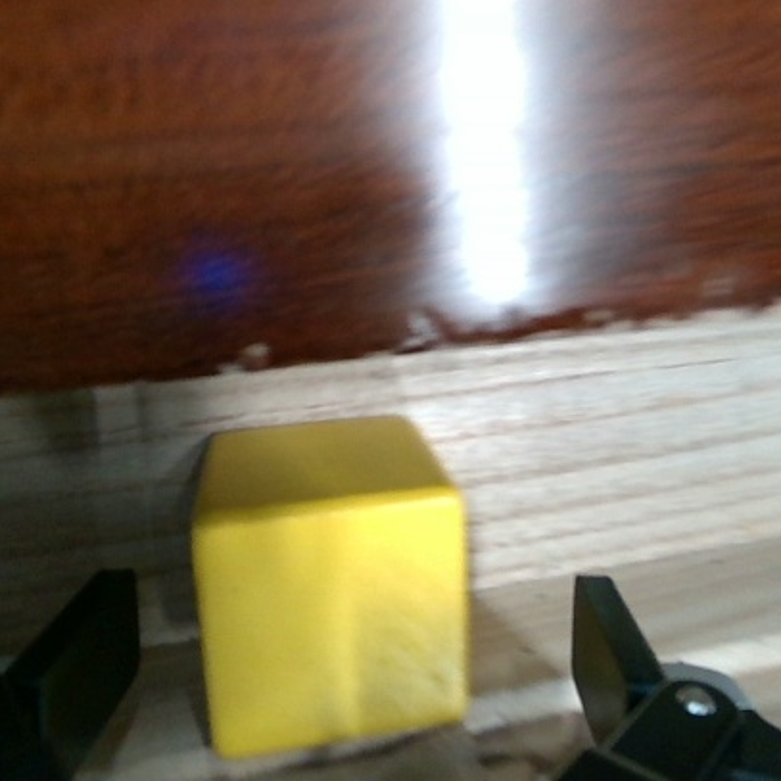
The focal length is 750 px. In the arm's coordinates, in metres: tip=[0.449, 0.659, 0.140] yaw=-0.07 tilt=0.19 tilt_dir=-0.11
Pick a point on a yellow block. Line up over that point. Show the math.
Yellow block: pixel (331, 582)
Going straight down, the gripper lands at: (362, 593)
Gap right in the image ≈ -0.009 m
Gap up in the image ≈ 0.016 m
Image right, in the arm's axes = (cos(yaw), sin(yaw)) = (cos(-0.07), sin(-0.07)) = (0.998, -0.070)
Image up, in the arm's axes = (-sin(yaw), cos(yaw)) = (0.070, 0.998)
Move = gap right × image right + gap up × image up = -0.009 × (0.998, -0.070) + 0.016 × (0.070, 0.998) = (-0.008, 0.017) m
Goal = tip + move = (0.449, 0.659) + (-0.008, 0.017) = (0.441, 0.676) m
Length of the move = √((-0.008)² + 0.017²) = 0.019 m
Lined up already (within 0.02 m)? 0.019 < 0.02, so yes
